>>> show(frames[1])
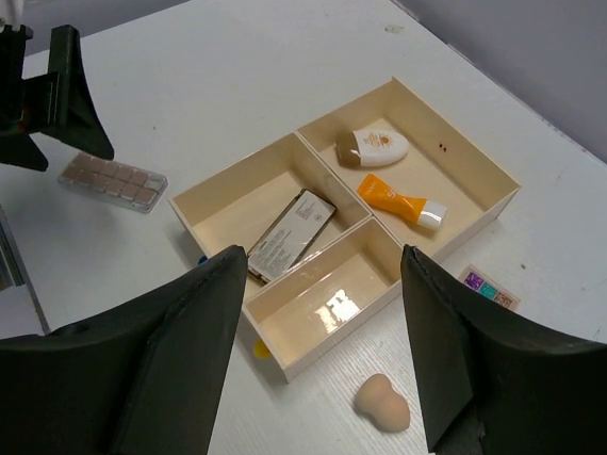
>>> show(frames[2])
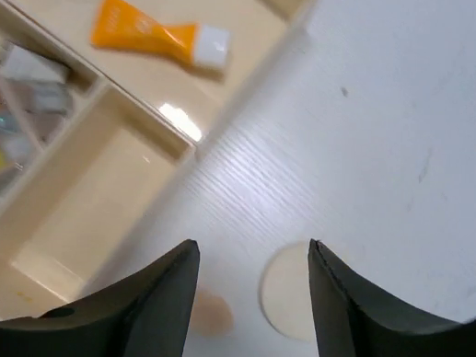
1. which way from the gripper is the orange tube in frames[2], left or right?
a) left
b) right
a)
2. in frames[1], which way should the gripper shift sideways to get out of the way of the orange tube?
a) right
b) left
b)
